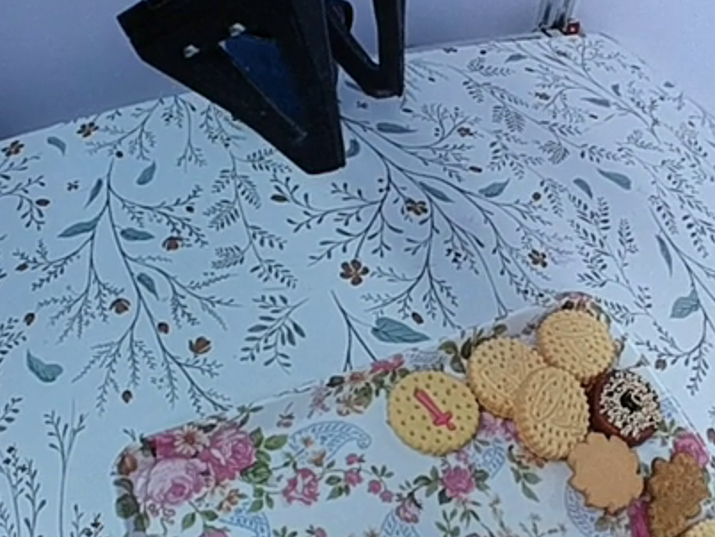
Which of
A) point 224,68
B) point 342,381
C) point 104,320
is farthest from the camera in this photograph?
point 104,320

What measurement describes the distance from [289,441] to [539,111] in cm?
37.9

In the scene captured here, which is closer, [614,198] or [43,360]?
[43,360]

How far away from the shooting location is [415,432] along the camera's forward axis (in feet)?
0.958

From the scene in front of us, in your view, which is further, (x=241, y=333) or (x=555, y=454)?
(x=241, y=333)

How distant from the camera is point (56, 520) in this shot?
0.248 metres

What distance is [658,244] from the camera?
421 millimetres

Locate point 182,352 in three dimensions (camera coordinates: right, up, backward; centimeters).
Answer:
(-9.6, -4.6, -32.0)

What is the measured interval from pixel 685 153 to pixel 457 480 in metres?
0.403

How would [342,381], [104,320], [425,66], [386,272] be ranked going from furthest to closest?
[425,66] > [386,272] > [104,320] > [342,381]

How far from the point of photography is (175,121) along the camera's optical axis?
1.501ft

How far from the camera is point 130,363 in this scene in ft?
1.023

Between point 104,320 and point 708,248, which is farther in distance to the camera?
point 708,248

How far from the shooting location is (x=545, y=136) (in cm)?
49.4

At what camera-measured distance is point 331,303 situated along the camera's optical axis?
1.163 feet

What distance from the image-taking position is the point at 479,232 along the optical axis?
0.406 m

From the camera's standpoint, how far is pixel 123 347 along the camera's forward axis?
318mm

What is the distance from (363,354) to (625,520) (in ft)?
0.557

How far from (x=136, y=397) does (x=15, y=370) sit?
76 millimetres

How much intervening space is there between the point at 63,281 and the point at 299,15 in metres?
0.257

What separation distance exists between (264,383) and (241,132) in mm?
220

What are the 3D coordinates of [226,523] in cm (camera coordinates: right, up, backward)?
(-5.8, -11.8, -25.9)

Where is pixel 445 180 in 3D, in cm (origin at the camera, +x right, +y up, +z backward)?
(6.5, 6.4, -43.9)
